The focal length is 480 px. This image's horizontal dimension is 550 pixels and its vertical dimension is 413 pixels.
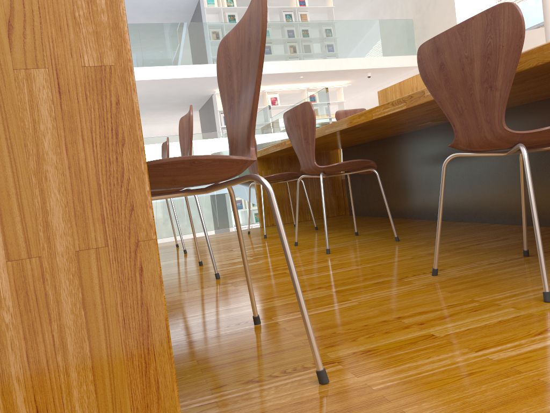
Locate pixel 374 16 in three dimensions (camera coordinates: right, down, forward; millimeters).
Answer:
(2358, -4505, 11334)

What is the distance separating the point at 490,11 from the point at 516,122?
4.05ft

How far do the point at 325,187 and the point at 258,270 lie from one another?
86.2 inches

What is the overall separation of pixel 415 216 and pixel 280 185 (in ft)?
4.03

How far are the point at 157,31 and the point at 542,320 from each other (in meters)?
8.32

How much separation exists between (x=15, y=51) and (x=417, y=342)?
84 centimetres

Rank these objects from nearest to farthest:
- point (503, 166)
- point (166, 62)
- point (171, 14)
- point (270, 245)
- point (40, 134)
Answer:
point (40, 134), point (503, 166), point (270, 245), point (166, 62), point (171, 14)

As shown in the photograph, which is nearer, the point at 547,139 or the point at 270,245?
the point at 547,139

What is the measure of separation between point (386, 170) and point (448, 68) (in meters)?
2.04

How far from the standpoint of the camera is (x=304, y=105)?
2.17 m

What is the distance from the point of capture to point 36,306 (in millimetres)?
365

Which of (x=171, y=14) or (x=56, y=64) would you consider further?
(x=171, y=14)

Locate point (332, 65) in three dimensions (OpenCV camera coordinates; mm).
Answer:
(1103, -2694, 9101)

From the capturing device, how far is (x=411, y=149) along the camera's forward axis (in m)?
3.00

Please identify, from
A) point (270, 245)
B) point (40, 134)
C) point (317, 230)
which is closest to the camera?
point (40, 134)

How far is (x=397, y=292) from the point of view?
1.32m

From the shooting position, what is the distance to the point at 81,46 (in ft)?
1.22

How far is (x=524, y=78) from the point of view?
1.39m

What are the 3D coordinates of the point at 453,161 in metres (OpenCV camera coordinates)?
(0.99, -0.25, 2.65)

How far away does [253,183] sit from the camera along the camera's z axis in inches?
132

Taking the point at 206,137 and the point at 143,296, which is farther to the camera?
the point at 206,137

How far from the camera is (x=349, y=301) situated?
4.25 feet

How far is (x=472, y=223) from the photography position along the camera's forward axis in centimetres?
254
